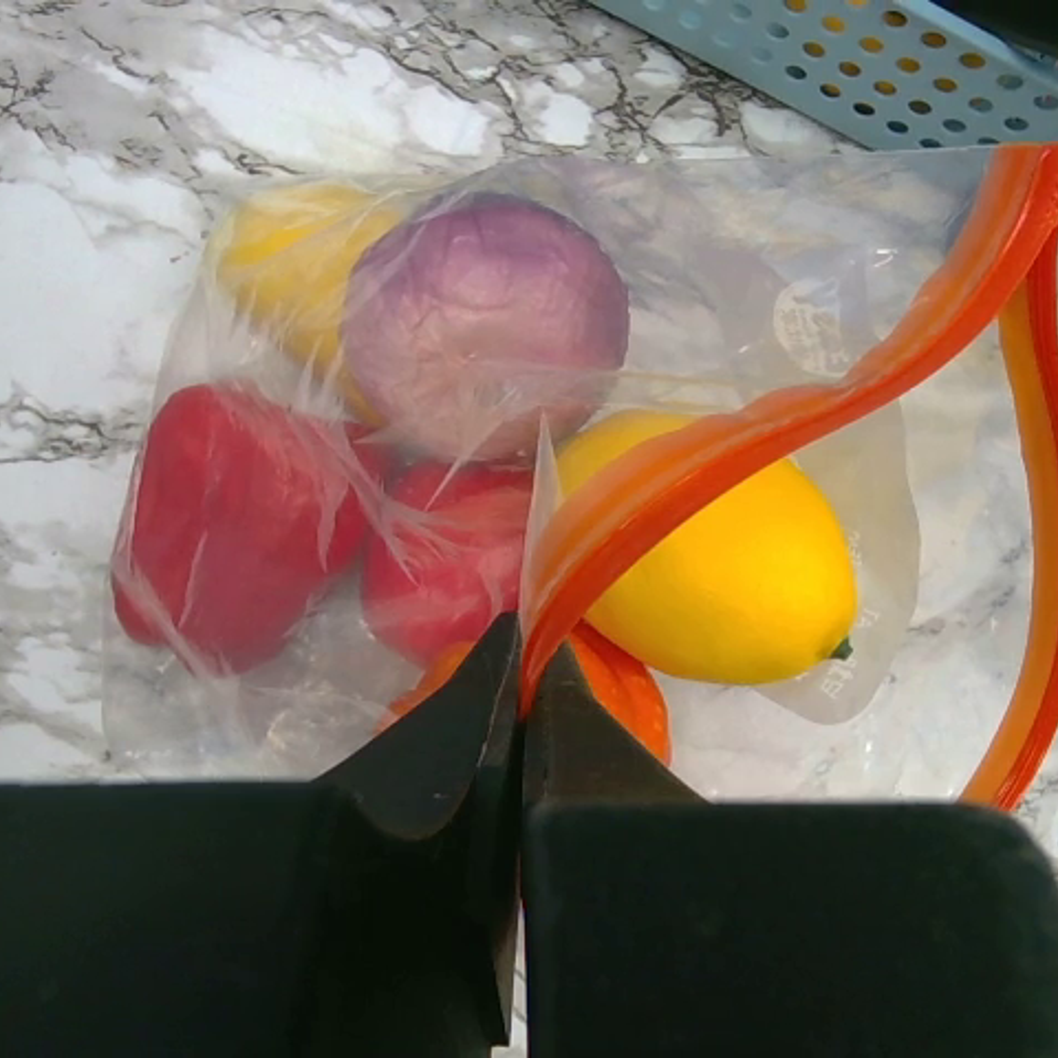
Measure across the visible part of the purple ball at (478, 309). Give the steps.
Real size: about 6.8 cm
Edge pixels: (435, 212), (535, 438)
Size in pixels = sqrt((535 - 435)^2 + (438 - 212)^2) = 247 px
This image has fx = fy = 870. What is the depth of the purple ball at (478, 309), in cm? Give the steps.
Distance = focal length * real size / size in pixels = 870 * 6.8 / 247 = 24.0 cm
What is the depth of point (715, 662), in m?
0.22
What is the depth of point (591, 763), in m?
0.09
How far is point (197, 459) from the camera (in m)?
0.24
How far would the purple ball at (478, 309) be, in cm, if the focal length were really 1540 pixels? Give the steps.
Distance = focal length * real size / size in pixels = 1540 * 6.8 / 247 = 42.4 cm
